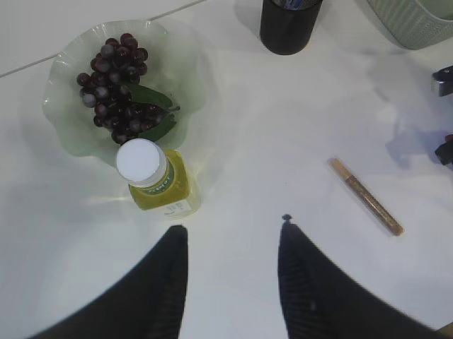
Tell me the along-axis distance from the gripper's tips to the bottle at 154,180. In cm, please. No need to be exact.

17 centimeters.

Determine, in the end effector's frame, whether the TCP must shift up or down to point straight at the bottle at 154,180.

Down.

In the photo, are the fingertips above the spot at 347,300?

Yes.

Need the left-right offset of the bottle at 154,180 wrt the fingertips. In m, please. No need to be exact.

Left 0.07 meters.

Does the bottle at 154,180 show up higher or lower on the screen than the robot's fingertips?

Higher.

